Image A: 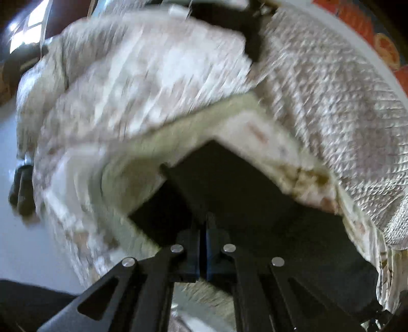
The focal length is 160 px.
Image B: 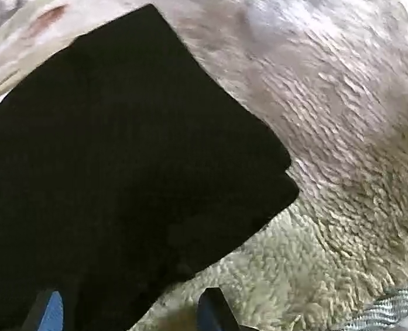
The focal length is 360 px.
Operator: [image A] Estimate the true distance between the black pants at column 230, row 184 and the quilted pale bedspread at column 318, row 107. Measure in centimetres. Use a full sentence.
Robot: Going straight from the black pants at column 230, row 184 to the quilted pale bedspread at column 318, row 107 covers 43.5 centimeters.
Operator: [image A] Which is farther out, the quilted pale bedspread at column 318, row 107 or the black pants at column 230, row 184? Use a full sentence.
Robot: Of the pair the quilted pale bedspread at column 318, row 107 and the black pants at column 230, row 184, the one farther out is the quilted pale bedspread.
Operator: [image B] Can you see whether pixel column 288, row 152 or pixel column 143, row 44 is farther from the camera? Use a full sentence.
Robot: Of the pair pixel column 288, row 152 and pixel column 143, row 44, the one farther out is pixel column 143, row 44.
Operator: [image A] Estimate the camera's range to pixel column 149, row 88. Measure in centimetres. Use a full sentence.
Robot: Pixel column 149, row 88 has a depth from the camera of 16.7 centimeters.
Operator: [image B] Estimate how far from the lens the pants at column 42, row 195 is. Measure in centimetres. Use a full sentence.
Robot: The camera is separated from the pants at column 42, row 195 by 15.1 centimeters.
